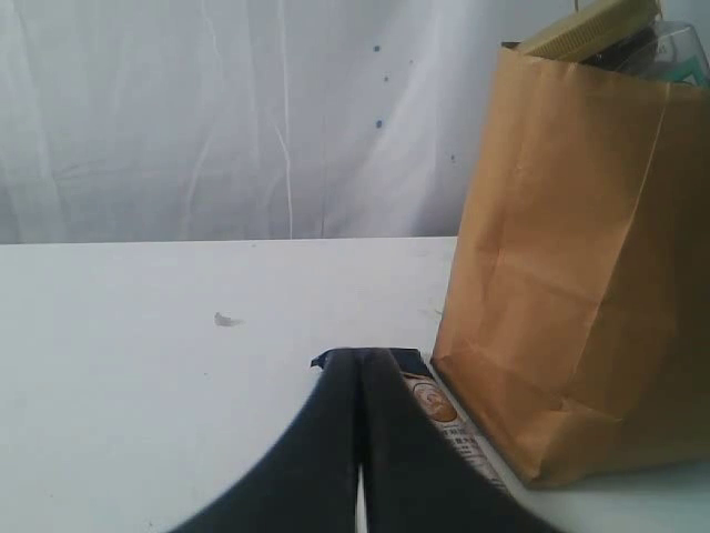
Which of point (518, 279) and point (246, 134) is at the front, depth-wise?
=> point (518, 279)
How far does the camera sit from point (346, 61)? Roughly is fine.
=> roughly 669 mm
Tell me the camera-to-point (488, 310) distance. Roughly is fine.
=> roughly 360 mm
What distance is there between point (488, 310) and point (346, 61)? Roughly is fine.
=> roughly 419 mm
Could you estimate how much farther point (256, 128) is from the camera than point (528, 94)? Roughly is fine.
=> roughly 389 mm
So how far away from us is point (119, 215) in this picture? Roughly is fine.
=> roughly 692 mm
